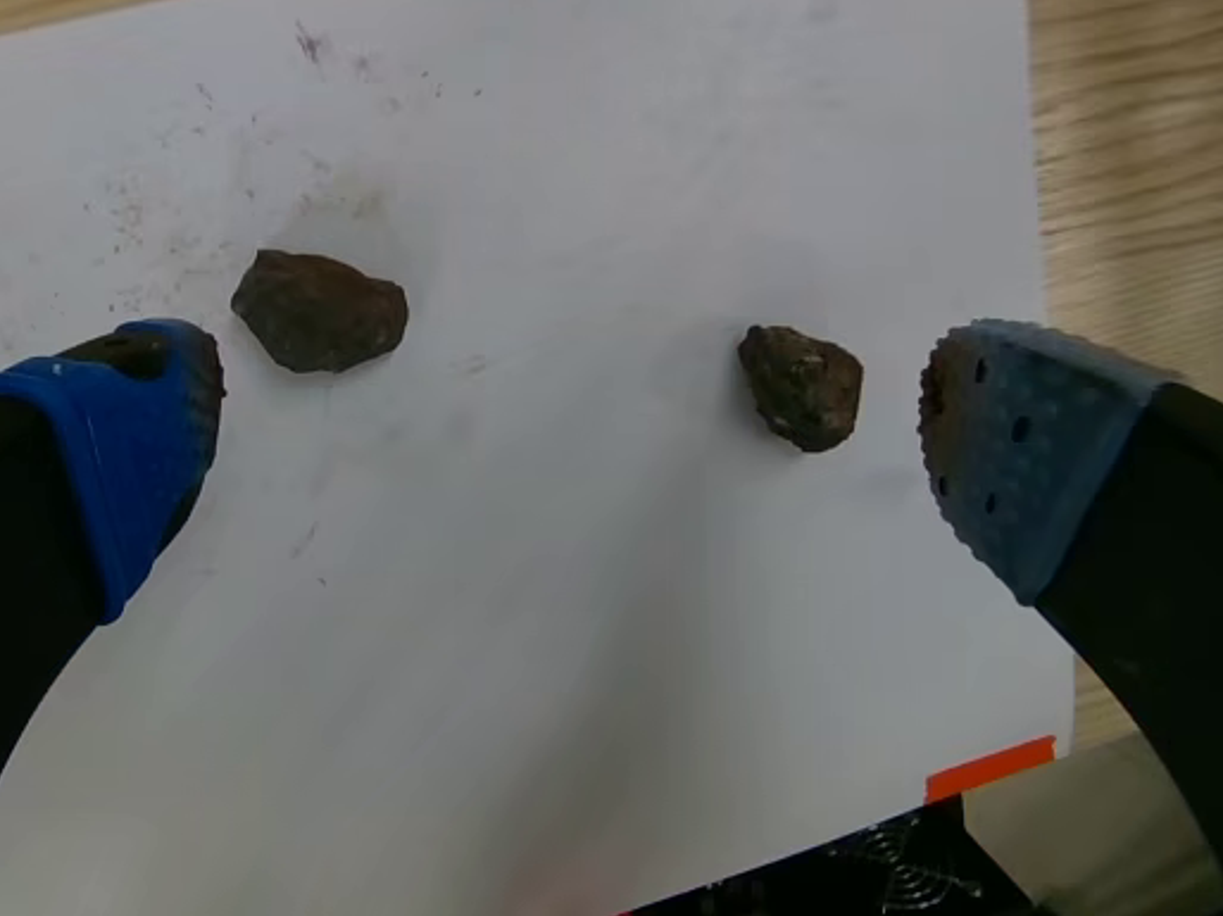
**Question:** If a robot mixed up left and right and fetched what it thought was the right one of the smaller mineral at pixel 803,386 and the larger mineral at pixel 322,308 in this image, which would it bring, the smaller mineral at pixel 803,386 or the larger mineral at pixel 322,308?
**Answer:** the larger mineral

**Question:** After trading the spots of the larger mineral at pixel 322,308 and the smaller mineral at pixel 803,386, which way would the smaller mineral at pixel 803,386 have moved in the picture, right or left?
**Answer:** left

